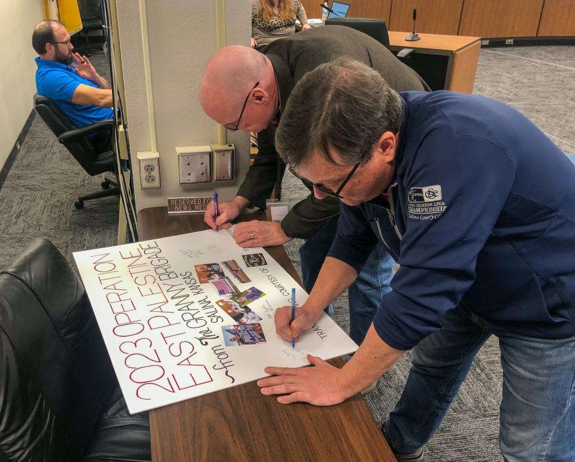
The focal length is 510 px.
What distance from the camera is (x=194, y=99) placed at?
1462mm

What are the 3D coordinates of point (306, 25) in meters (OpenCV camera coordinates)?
(0.19, -2.04, 5.02)

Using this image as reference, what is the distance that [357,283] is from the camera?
1.73 m

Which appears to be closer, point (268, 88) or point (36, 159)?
point (268, 88)

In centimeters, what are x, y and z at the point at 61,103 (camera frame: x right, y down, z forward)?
(-133, -75, 298)

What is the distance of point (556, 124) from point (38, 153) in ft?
14.8

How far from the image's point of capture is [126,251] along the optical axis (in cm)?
133

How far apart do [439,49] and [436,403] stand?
351cm

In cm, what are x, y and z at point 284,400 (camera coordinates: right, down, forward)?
(-1, 30, 89)

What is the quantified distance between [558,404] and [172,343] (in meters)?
0.82

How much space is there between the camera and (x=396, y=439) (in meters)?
1.56

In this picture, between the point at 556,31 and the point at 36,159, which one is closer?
the point at 36,159

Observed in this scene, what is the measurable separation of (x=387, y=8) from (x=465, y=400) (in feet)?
21.8

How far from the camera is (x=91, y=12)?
22.0 feet

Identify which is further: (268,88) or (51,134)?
(51,134)

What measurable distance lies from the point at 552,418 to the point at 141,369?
86 centimetres

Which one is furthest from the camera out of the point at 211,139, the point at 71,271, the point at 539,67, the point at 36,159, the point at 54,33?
the point at 539,67

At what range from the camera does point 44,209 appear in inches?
126

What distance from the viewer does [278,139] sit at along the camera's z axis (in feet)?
2.82

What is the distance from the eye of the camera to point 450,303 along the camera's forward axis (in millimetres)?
815

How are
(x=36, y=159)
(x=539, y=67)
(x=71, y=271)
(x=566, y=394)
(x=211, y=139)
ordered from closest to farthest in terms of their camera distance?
(x=566, y=394) → (x=71, y=271) → (x=211, y=139) → (x=36, y=159) → (x=539, y=67)

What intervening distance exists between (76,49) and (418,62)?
4644mm

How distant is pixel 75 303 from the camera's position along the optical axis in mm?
1215
